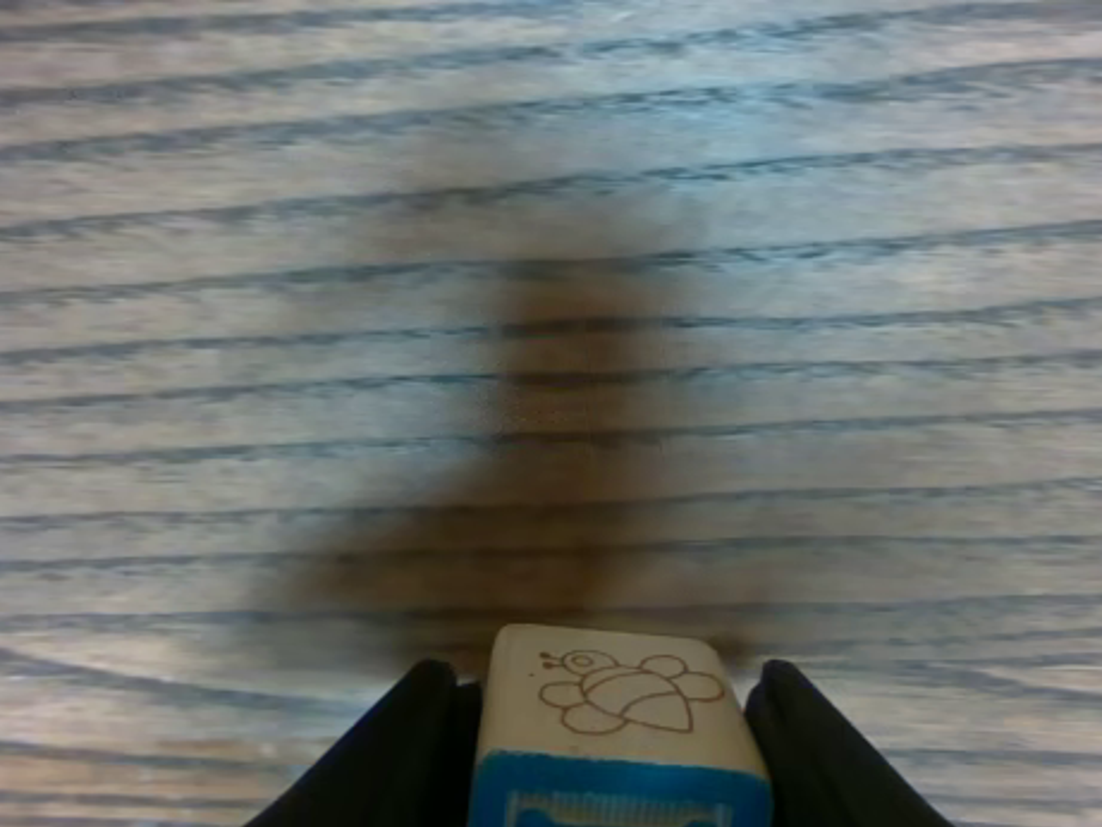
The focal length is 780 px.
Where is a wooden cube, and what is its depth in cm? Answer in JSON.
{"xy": [622, 778], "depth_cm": 7.3}
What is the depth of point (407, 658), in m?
0.105
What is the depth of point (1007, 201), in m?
0.097
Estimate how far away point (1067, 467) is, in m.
0.103
